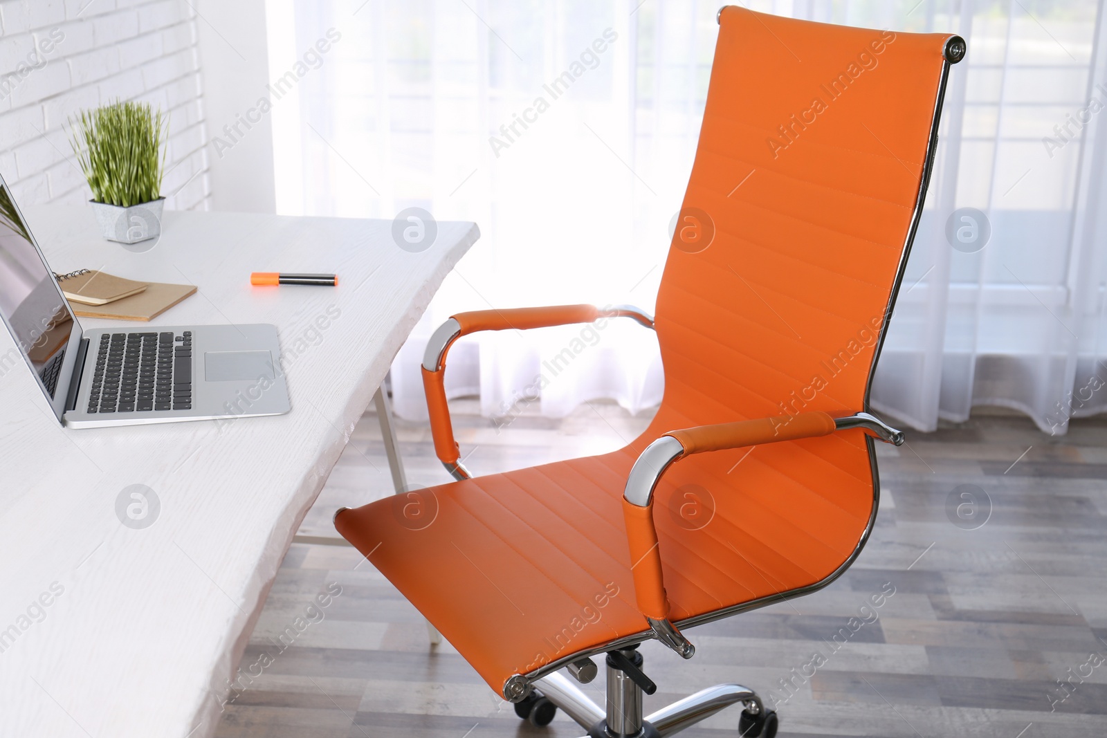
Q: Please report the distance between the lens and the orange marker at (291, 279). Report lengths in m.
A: 2.13 meters.
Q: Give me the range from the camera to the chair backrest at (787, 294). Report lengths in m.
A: I'd estimate 2.04 meters.
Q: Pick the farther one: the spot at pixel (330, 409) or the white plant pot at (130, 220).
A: I think the white plant pot at (130, 220).
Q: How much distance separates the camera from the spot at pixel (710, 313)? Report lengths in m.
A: 2.16 meters or so.
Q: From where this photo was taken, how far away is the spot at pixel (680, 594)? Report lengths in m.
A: That's 1.88 meters.
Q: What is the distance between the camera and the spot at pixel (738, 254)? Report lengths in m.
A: Close to 2.12 meters.
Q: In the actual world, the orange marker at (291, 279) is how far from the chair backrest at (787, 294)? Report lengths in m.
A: Straight line: 0.70 meters.
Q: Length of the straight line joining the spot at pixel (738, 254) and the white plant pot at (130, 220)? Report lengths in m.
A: Somewhere around 0.92 meters.
